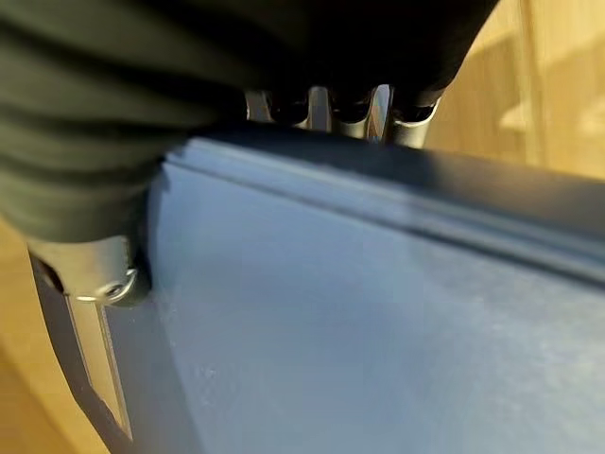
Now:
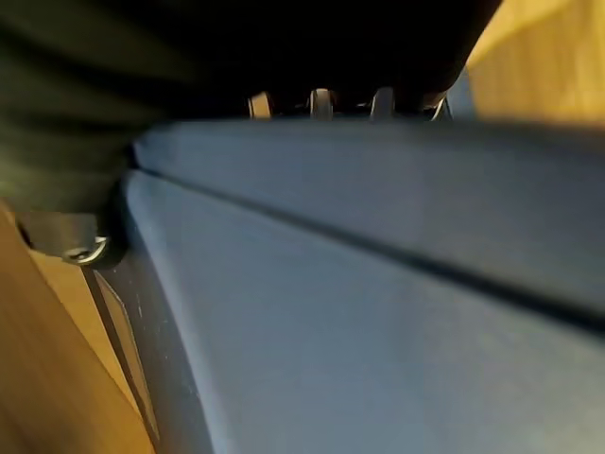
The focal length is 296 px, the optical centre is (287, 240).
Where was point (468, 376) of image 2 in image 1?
out of view
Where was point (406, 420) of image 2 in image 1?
out of view
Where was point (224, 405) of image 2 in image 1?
out of view
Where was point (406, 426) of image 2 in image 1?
out of view
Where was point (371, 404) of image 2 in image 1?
out of view
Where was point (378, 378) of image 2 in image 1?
out of view
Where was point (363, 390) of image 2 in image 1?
out of view
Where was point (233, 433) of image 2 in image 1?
out of view
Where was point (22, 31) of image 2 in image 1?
on the gripper
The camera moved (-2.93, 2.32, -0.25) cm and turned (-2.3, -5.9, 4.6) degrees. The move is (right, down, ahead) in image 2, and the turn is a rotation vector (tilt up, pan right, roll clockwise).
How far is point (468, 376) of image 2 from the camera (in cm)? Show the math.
Match in image 1: out of view, so can't triangulate
Estimated depth ≈ 7.5 cm
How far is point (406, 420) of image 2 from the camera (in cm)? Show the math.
Match in image 1: out of view, so can't triangulate
Estimated depth ≈ 9.1 cm
